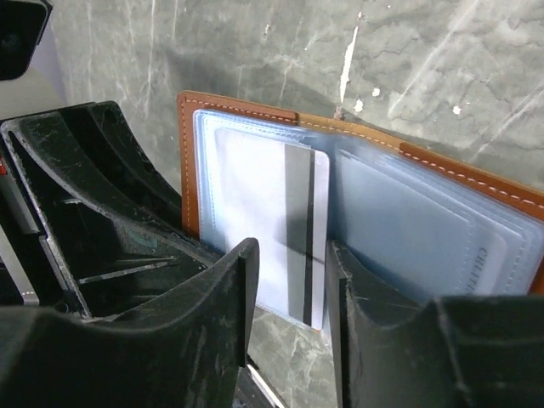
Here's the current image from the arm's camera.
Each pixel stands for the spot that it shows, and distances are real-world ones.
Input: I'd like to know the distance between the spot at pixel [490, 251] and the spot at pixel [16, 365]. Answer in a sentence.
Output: The real-world distance between the spot at pixel [490, 251] and the spot at pixel [16, 365] is approximately 10.0 centimeters.
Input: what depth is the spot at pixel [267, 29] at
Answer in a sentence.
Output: Looking through the camera, the spot at pixel [267, 29] is about 15.5 centimeters away.
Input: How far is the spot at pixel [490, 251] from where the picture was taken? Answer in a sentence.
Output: Relative to the camera, the spot at pixel [490, 251] sits at a depth of 9.4 centimeters.
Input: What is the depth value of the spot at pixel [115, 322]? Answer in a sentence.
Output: From where the picture was taken, the spot at pixel [115, 322] is about 7.3 centimeters away.
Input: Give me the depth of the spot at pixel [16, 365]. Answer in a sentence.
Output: The distance between the lens and the spot at pixel [16, 365] is 3.6 centimeters.
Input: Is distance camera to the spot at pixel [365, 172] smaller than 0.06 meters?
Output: no
